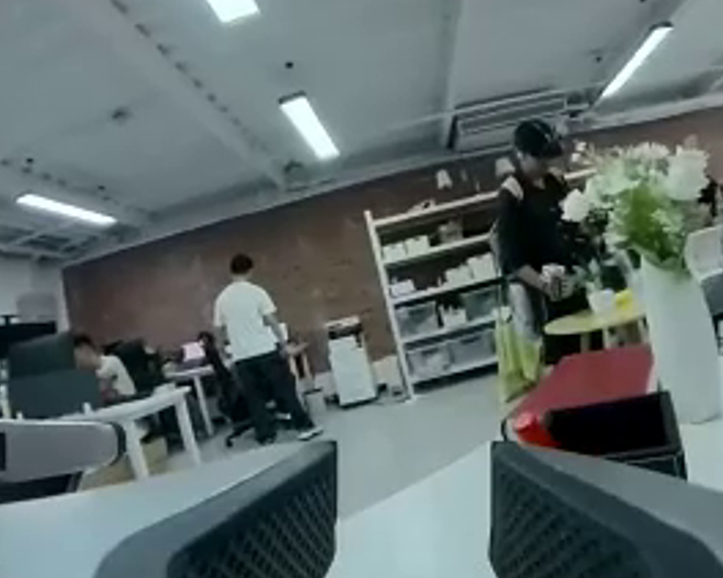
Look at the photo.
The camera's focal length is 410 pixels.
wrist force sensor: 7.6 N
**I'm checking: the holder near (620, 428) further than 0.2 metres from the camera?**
Yes

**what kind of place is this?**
An open-plan office

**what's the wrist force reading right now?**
7.6 N

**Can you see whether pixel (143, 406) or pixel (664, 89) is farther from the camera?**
Pixel (664, 89)

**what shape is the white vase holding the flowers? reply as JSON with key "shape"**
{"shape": "cylindrical"}

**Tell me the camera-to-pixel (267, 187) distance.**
Roughly 5.05 metres

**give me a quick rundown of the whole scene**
It's an office with a brick wall, desks and white shelves stacked with boxes and containers. One person in a white T-shirt is standing with their back to us, another is seated at the left, and someone in dark clothes and a cap stands by the shelves. White flowers in a vase are on the right, with two dark gripper fingers in the foreground.

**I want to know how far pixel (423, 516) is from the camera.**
Roughly 0.42 metres

